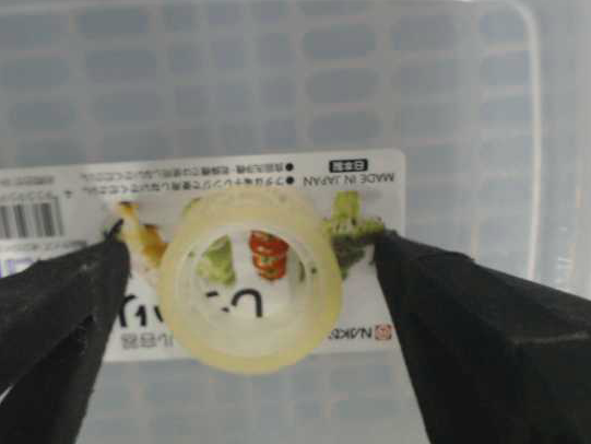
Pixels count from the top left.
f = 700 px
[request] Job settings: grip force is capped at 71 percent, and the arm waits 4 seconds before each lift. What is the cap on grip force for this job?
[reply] The grip force is capped at 71 percent.
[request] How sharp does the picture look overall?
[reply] Somewhat soft and blurry
[request] I want to know how far the point at [308, 195] is from the camera. Answer in inches. Return JSON.
[reply] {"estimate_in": 7}
[request] What is the distance between the camera and the cellophane tape at pixel [249, 280], in inches? Return JSON.
[reply] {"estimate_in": 7}
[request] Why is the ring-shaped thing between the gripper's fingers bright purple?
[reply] It isn't purple; the ring is a pale, translucent yellow.
[request] distance the cellophane tape at pixel [249, 280] and the point at [456, 288]
Answer in inches. Return JSON.
[reply] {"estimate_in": 3}
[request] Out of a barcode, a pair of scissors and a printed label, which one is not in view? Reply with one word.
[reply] Scissors
[request] Depth estimate for the point at [73, 241], please. Answer in inches. Return JSON.
[reply] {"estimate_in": 7}
